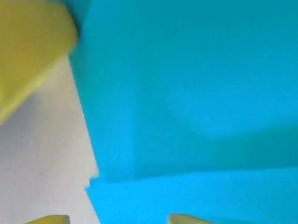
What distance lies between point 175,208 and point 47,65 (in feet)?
0.20

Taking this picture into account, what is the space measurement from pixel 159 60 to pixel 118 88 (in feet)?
0.06

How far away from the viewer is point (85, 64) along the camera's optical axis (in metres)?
0.14

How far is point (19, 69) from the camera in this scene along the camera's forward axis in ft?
0.37

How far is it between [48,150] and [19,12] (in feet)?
0.21

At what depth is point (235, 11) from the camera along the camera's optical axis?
0.10 metres

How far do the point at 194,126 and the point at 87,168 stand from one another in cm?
5.2

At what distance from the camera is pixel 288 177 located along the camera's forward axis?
10.5 centimetres

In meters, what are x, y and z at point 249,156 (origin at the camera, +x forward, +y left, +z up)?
(0.110, -0.026, -0.012)

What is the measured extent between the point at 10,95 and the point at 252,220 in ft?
0.25

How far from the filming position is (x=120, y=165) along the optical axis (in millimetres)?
139

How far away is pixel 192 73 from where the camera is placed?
112 mm

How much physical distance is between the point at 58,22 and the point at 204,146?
0.194 feet

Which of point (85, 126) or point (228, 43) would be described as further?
point (85, 126)

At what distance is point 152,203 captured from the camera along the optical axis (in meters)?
0.14

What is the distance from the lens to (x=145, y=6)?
0.375ft

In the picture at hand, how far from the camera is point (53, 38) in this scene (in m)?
0.12

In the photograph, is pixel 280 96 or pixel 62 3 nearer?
pixel 280 96

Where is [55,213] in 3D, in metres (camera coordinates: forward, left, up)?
(0.172, 0.040, -0.043)

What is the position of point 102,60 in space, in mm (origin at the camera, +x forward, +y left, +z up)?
(130, 15, 17)

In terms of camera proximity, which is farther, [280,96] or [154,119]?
[154,119]
